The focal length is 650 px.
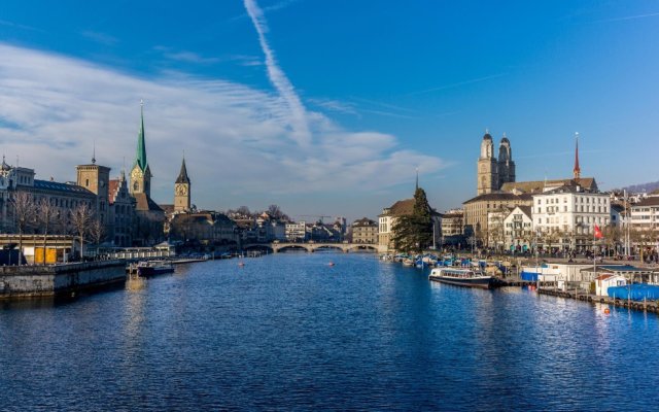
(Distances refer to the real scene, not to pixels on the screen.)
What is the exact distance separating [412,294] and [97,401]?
144 feet

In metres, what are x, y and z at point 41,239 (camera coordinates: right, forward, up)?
(-34.84, 78.25, -4.05)

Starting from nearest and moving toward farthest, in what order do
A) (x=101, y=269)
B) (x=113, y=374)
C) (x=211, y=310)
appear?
(x=113, y=374)
(x=211, y=310)
(x=101, y=269)

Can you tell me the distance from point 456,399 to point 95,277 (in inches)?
2133

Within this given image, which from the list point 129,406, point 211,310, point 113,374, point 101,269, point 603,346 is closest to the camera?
point 129,406

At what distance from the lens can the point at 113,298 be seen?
6122cm

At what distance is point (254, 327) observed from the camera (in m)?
43.6

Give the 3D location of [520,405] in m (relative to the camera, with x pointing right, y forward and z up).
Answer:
(7.63, 25.81, -7.96)

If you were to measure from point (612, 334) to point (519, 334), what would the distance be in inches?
218

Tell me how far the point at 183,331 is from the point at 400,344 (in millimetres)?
14278

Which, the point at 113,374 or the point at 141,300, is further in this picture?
the point at 141,300

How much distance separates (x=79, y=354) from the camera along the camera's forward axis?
33.8 metres

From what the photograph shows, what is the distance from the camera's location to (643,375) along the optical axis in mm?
30016

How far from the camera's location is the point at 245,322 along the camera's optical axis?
4547 centimetres

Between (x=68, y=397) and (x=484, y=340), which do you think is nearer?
(x=68, y=397)

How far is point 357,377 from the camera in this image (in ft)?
97.7

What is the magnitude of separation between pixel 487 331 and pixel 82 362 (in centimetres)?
2455

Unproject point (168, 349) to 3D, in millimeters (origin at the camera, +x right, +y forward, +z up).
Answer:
(-8960, 35938, -7987)

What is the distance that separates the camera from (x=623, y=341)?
37.6 m

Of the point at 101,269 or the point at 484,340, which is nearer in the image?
the point at 484,340

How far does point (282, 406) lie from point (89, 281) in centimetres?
4884

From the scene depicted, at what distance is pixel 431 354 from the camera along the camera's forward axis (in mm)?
34562

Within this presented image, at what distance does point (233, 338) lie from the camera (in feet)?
129
